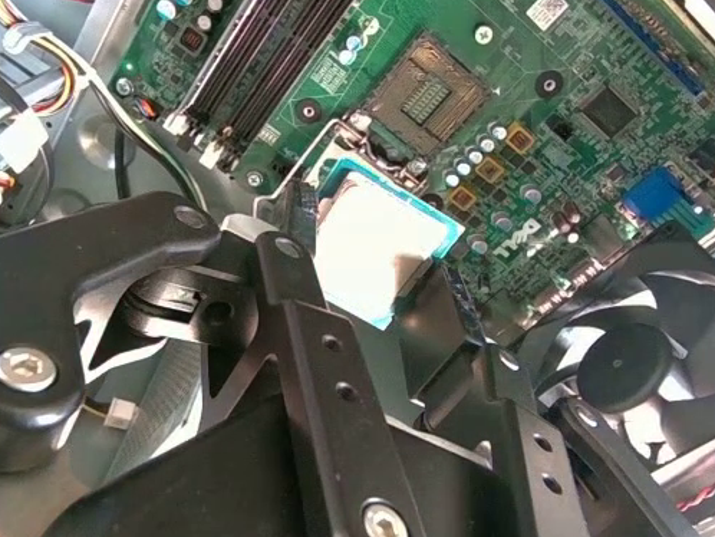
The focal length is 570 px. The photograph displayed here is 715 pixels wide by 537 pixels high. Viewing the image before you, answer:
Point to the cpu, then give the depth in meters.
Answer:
[382,239], 0.158 meters

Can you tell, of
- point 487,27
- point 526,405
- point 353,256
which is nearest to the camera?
point 526,405

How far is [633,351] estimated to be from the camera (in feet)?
0.69

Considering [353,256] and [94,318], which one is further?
[353,256]

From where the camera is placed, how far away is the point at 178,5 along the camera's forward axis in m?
0.23

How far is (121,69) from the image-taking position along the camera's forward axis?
25.4 cm

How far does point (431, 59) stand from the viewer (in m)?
0.25

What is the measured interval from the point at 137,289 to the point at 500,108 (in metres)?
0.20

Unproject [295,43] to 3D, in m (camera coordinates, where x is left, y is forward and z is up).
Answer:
(0.027, 0.244, 0.096)

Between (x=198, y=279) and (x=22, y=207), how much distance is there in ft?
0.65

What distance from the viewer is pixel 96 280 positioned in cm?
8.3

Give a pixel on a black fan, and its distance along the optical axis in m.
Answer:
(628, 363), 0.207 m

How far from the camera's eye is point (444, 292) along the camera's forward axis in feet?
0.49

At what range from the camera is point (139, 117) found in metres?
0.26

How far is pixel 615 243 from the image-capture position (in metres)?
0.27

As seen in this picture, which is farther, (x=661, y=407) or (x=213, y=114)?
(x=213, y=114)

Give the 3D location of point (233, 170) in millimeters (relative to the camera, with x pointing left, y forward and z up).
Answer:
(61, 278, 48)

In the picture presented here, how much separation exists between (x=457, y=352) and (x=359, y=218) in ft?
0.15

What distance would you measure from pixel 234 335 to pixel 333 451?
4.9cm

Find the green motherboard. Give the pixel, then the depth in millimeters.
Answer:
(520, 68), 250 millimeters
